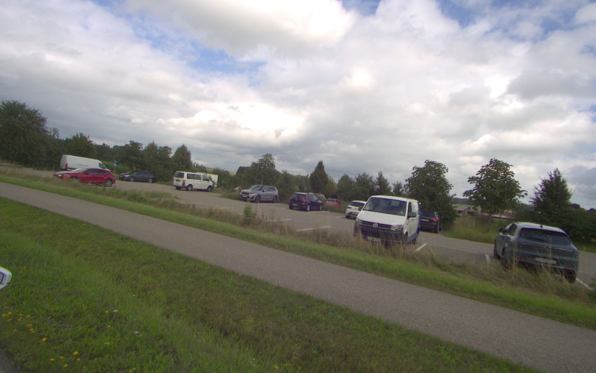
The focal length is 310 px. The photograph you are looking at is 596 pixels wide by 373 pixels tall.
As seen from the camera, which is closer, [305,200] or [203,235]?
[203,235]

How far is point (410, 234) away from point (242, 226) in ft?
22.4

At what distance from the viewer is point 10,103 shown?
38.7 m

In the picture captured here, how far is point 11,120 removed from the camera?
3756cm

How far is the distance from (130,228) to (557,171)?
34339mm

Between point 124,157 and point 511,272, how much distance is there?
43562 millimetres

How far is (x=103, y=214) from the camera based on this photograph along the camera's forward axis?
436 inches

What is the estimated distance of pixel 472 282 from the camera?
25.5 feet

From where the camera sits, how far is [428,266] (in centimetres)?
930

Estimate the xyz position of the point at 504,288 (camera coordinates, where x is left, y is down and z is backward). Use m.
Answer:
(-5.10, 2.24, -7.62)

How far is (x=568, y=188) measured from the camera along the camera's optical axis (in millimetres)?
27154

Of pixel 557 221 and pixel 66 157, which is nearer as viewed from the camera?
pixel 557 221

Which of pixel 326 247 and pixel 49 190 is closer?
pixel 326 247

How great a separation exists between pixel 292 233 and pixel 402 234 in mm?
4126

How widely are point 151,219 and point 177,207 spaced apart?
4521 mm

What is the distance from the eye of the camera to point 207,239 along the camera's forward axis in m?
8.85

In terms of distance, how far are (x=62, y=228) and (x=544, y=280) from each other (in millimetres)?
13145

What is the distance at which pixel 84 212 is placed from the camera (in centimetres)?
1084

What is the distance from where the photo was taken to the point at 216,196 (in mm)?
29389

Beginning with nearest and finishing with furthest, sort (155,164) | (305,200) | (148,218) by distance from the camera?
(148,218)
(305,200)
(155,164)

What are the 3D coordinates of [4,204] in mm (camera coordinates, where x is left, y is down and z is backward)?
(10000, 307, -10392)

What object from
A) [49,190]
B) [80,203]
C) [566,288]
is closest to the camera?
[566,288]

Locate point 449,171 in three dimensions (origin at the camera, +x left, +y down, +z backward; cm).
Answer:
(-1295, -192, -2638)
